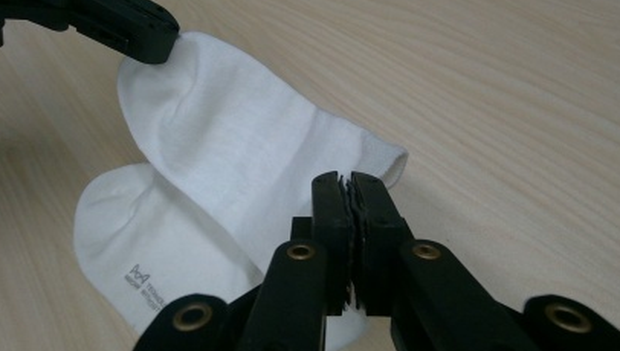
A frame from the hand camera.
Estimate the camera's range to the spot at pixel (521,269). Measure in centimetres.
17 centimetres
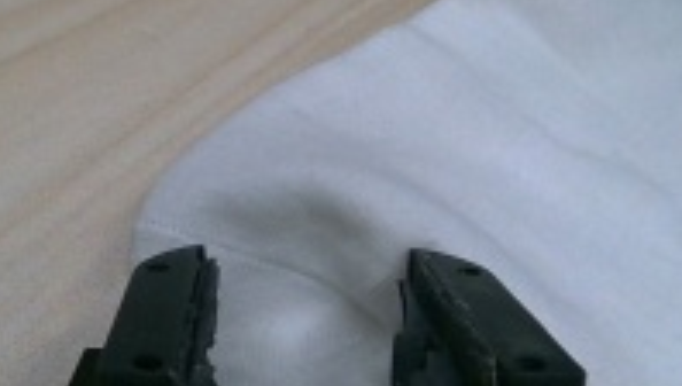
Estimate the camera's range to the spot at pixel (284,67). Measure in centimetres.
15 centimetres
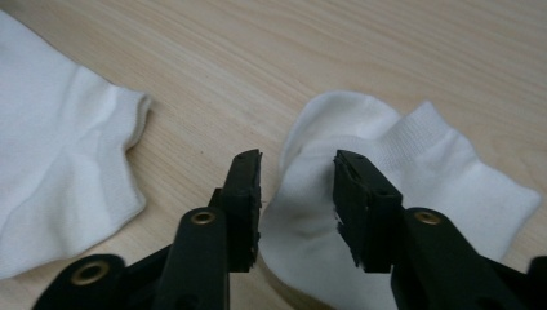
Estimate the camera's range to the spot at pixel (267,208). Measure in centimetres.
10 centimetres
